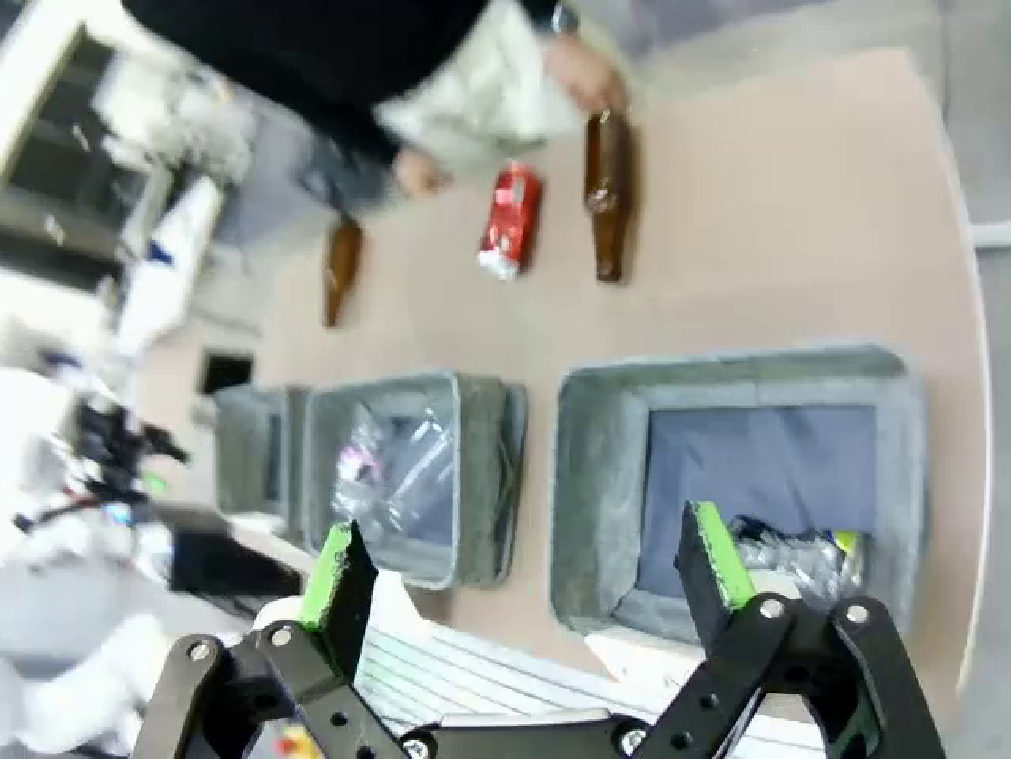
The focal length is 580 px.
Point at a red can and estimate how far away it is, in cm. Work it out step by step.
Pixel: (503, 253)
Edges: (489, 216), (534, 226)
Span in the image = √((534 − 489)² + (226 − 216)²) = 46 px
Actual span ≈ 5.3 cm
Distance from the camera = focal length × actual span ÷ span in the image = 580 × 5.3 ÷ 46 = 66.8 cm
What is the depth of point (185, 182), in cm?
395.5
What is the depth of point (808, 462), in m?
0.41
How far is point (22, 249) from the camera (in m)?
3.68
